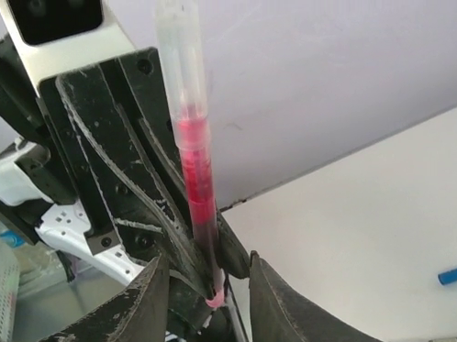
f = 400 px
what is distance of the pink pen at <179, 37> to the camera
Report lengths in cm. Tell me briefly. About 10.0 centimetres from the camera.
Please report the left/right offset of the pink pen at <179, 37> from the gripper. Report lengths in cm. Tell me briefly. Close to 0.7 centimetres left.
